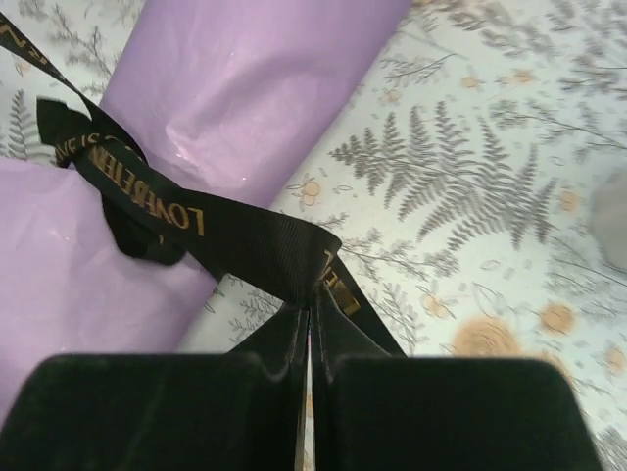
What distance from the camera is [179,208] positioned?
0.463 feet

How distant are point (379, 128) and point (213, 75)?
0.12 m

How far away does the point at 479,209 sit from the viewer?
0.26m

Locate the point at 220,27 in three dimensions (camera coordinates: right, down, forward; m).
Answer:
(-0.046, -0.105, 0.190)

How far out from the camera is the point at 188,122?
191 mm

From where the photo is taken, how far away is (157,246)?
177 mm

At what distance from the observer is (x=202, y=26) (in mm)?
190

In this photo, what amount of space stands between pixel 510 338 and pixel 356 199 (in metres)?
0.13

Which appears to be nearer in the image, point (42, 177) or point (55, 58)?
point (42, 177)

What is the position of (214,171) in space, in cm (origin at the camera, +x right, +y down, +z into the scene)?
(-5.0, -3.5, 19.4)

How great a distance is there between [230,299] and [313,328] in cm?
15.0

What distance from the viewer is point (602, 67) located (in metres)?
0.28

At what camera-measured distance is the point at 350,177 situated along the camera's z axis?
0.26 meters

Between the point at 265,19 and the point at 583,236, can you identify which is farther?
the point at 583,236

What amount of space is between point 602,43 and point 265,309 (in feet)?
1.03

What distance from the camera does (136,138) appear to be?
0.633 ft

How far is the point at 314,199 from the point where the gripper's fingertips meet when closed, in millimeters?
113

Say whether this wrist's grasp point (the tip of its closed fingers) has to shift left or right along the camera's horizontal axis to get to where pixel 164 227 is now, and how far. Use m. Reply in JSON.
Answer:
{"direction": "left", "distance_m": 0.057}

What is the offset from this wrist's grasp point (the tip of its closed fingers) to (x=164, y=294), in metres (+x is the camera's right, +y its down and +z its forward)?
(-0.073, 0.008, 0.040)

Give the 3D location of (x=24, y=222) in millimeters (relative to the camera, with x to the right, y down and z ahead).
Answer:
(-134, -8, 177)

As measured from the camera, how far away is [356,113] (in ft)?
0.87

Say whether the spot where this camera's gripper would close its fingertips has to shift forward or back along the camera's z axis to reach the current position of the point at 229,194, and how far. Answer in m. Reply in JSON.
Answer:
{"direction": "forward", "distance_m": 0.048}

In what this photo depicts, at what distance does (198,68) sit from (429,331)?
0.20 metres

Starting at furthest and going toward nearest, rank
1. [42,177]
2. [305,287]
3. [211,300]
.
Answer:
[211,300] → [42,177] → [305,287]

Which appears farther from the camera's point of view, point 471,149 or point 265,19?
point 471,149

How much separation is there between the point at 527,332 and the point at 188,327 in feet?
0.69

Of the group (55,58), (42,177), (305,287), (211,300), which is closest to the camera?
(305,287)
